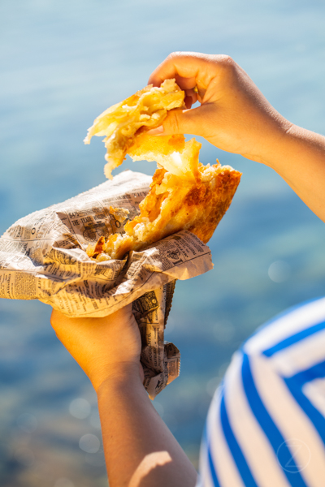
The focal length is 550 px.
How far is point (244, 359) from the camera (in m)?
0.270
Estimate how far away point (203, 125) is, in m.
0.495
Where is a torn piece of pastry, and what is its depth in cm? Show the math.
Location: (175, 200)
Edges: (97, 259), (218, 163)
Span in pixels = √((218 - 97)² + (259 - 163)²) = 154 px
True span ≈ 16.5 cm
Distance = focal length · true span / span in pixels = 550 · 16.5 / 154 = 58.9 cm
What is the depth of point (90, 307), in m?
0.505
